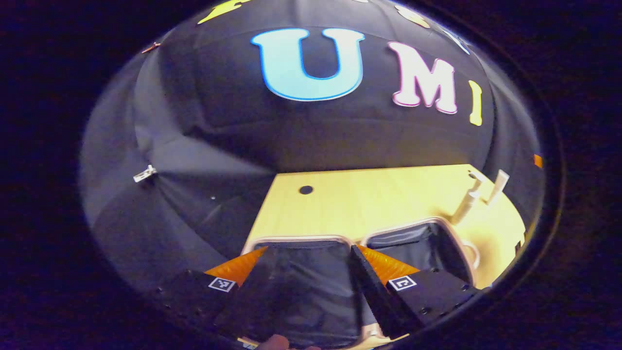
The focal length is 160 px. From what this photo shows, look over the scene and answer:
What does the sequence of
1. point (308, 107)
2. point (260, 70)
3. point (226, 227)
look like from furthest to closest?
point (226, 227), point (308, 107), point (260, 70)

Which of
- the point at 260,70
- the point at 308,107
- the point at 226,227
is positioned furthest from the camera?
the point at 226,227

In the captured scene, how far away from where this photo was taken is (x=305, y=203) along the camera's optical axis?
49.6 cm

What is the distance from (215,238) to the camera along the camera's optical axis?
454mm

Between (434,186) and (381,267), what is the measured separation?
586 millimetres

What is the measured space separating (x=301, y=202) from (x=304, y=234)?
0.14m

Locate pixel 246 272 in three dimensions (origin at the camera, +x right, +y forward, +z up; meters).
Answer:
(-0.052, 0.092, -0.081)

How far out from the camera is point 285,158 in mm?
572

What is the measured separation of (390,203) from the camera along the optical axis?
0.46 meters

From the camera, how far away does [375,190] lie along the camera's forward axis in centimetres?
52.2

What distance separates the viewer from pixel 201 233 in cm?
42.3

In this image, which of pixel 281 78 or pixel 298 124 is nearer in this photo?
pixel 281 78

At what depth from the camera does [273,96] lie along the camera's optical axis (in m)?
0.37

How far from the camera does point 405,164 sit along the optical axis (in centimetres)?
60.4

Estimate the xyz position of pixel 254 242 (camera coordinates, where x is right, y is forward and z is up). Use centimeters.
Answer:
(-12.5, 28.8, -15.1)

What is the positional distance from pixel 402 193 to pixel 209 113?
71.1 cm

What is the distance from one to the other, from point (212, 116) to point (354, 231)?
1.871ft

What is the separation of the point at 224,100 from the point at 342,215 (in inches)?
20.44

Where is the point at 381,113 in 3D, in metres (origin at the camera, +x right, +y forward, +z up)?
(0.216, 0.432, 0.236)

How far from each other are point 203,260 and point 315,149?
0.58m

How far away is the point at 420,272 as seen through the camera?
67 millimetres

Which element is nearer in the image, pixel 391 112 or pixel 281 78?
pixel 281 78

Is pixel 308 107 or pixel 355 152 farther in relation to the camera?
pixel 355 152
